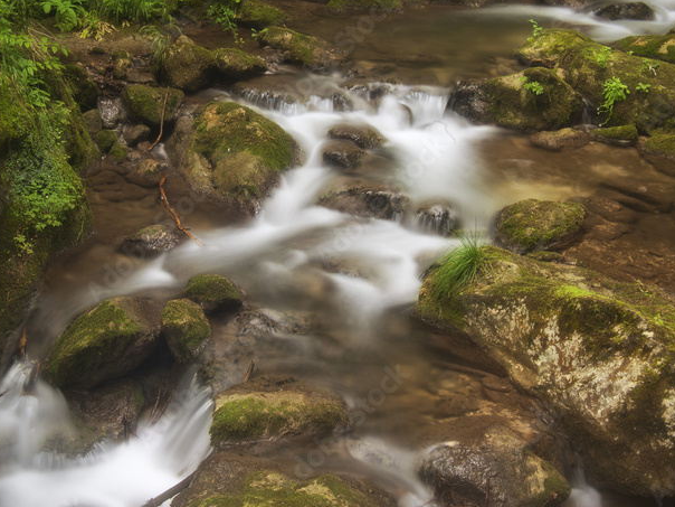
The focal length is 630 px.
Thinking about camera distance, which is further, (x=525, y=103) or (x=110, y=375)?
(x=525, y=103)

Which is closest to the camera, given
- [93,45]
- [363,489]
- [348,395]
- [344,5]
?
[363,489]

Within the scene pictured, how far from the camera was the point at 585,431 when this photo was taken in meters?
4.75

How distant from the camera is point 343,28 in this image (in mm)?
11561

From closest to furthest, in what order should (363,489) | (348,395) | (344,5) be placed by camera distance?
(363,489)
(348,395)
(344,5)

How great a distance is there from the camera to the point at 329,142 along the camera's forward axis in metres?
8.30

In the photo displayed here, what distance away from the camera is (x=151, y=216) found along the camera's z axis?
22.5 ft

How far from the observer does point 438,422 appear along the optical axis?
4.93m

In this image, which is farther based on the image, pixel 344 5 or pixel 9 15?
pixel 344 5

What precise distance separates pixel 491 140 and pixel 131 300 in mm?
5626

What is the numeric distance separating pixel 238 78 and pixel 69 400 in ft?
18.6

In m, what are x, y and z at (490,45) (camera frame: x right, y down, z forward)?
(2.59, -3.59, 11.29)

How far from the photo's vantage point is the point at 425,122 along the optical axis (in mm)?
9219

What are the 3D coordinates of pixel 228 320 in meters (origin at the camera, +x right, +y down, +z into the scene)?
(-0.99, 0.60, 5.67)

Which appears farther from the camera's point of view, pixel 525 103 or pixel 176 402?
pixel 525 103

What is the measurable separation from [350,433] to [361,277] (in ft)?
6.46

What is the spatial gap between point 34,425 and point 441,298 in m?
3.59

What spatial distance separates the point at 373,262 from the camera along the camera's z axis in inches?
263

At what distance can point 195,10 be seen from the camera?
10.7 m

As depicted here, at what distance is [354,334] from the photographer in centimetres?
584

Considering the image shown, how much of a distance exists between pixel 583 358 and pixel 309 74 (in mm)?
6343

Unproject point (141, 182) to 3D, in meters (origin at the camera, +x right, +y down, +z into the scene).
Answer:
(-2.33, -0.84, 7.29)

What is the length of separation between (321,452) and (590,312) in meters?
2.21
